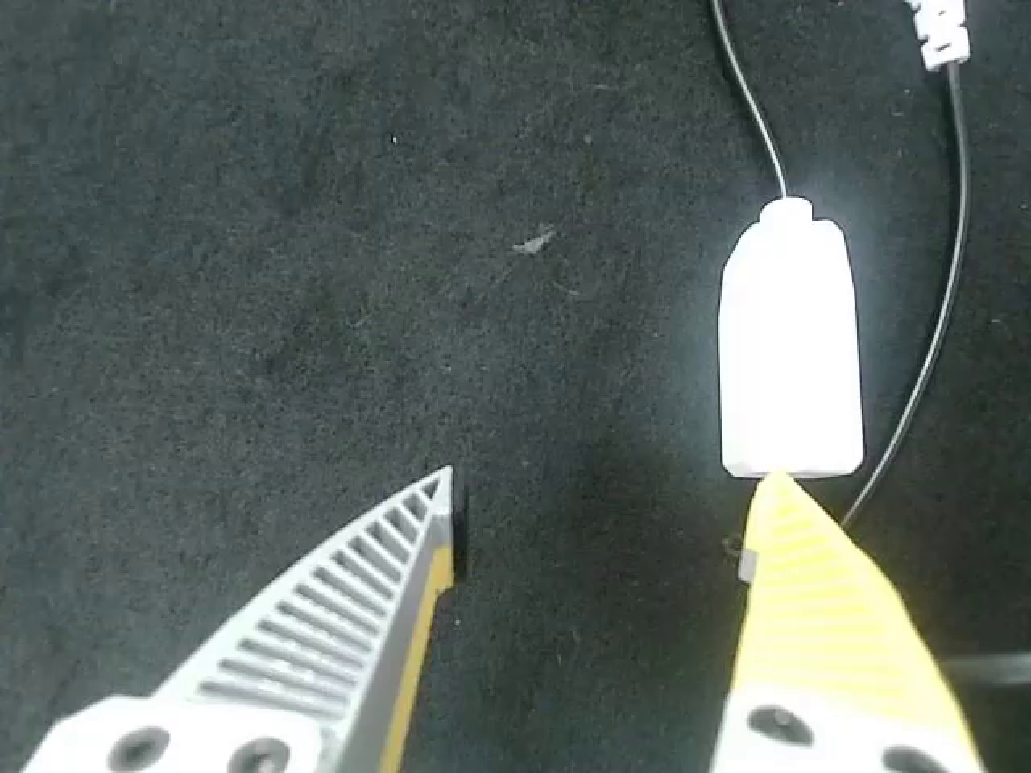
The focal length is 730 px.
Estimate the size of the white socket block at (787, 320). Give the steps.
Physical span ≈ 5.6 cm
Endpoints: (783, 198), (793, 475)
Span in pixels = √((793 − 783)² + (475 − 198)²) = 277 px
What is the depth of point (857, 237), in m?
0.162
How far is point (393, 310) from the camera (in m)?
0.166
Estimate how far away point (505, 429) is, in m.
0.162
